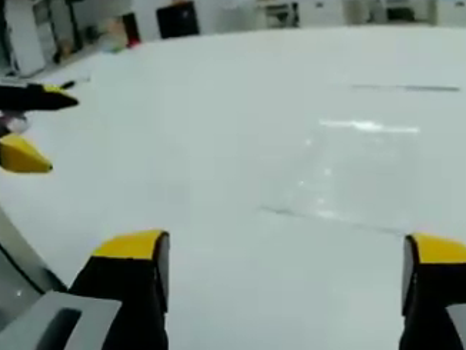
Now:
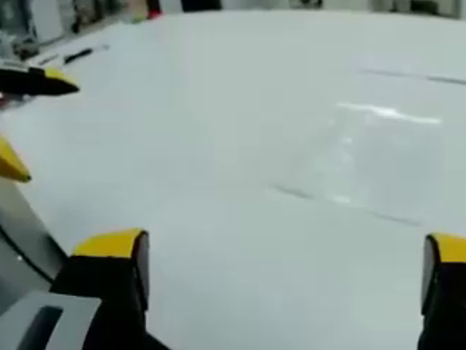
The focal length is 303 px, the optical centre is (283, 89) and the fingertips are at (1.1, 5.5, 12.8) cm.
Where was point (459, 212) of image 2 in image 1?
[442, 216]
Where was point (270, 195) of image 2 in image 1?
[257, 215]
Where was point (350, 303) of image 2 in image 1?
[337, 312]
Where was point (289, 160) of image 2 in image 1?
[273, 181]
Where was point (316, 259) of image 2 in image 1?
[304, 273]
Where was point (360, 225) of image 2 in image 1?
[345, 237]
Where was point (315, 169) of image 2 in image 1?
[299, 187]
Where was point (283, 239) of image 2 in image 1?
[272, 256]
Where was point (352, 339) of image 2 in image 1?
[340, 346]
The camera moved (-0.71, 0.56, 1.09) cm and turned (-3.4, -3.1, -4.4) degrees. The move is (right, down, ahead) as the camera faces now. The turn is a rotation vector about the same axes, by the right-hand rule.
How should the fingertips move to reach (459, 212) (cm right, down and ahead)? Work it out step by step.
Same point in image 1: (442, 216)
Lens distortion: too large to triangulate
Estimated depth ≈ 25.5 cm
Right of the camera ≈ 18.1 cm
Down from the camera ≈ 12.7 cm
Offset = (right, down, depth) - fingertips = (18.1, 12.7, 25.5) - (1.1, 5.5, 12.8) = (17.0, 7.2, 12.7) cm
Would closing now pinch that exact spot? no
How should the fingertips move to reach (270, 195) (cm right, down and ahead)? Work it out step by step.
Same point in image 1: (257, 215)
Lens distortion: small
Corrected for the turn = (257, 215) rotated by (3.4, 3.1, 4.4) degrees = (265, 192)
Disparity in x = 265 - 270 = -5 px, too small to triangulate
Estimated depth ≈ 31.7 cm
Right of the camera ≈ -1.4 cm
Down from the camera ≈ 11.6 cm
Offset = (right, down, depth) - fingertips = (-1.4, 11.6, 31.7) - (1.1, 5.5, 12.8) = (-2.5, 6.1, 18.9) cm
Would closing now pinch that exact spot? no
